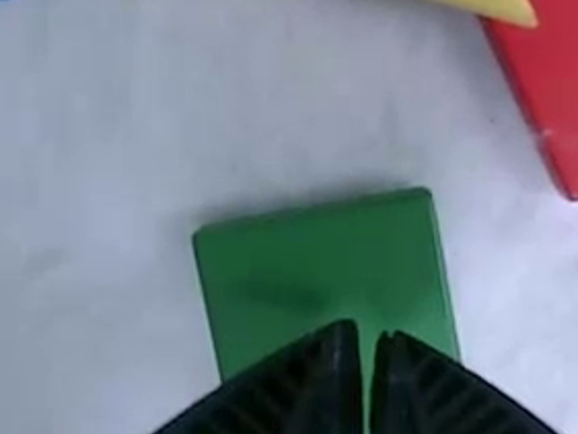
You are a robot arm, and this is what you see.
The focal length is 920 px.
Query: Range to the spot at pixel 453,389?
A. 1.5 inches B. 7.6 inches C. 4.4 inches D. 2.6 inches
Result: C.
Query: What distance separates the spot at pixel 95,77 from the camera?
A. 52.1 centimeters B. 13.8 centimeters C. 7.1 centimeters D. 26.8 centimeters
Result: B.
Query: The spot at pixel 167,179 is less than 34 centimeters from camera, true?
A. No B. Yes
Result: B.
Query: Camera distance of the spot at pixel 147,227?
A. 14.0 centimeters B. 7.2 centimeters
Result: A.
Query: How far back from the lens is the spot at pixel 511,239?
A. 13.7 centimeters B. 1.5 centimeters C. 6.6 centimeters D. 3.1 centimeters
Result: A.
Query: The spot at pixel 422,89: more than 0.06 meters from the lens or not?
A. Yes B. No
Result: A.
